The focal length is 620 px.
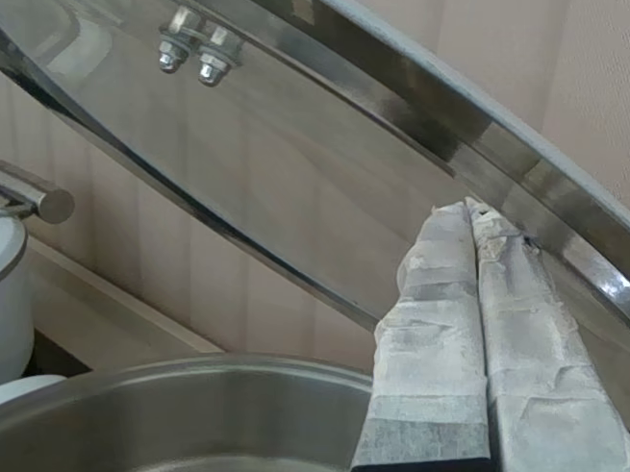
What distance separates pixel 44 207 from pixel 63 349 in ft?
0.425

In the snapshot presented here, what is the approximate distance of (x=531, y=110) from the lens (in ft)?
0.995

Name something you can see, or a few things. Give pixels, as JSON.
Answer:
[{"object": "lid", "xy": [287, 124]}]

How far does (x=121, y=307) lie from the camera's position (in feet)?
2.080

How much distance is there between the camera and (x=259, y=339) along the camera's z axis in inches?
20.86

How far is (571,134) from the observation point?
290 millimetres

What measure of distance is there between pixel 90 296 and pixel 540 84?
51.6 centimetres

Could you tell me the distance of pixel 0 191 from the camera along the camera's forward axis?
62.7 cm

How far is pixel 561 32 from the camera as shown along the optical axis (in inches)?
11.31

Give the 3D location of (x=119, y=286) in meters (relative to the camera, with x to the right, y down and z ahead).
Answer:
(-0.190, 0.052, 0.654)

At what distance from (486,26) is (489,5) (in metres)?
0.011

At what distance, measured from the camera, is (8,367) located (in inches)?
20.52

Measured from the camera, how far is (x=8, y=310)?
513mm

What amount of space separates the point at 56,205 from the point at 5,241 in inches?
3.48

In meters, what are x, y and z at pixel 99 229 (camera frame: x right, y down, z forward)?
(-0.206, -0.006, 0.644)
